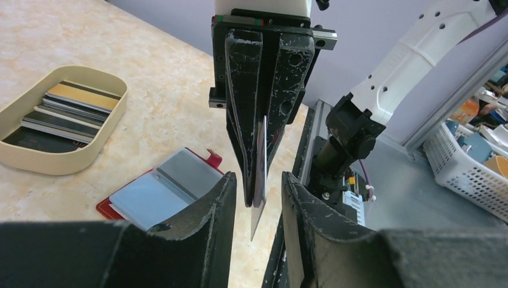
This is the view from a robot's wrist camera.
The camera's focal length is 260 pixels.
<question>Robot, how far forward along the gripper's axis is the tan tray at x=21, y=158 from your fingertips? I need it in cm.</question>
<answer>8.2</answer>
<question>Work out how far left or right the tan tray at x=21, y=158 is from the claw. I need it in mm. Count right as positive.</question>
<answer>-251</answer>
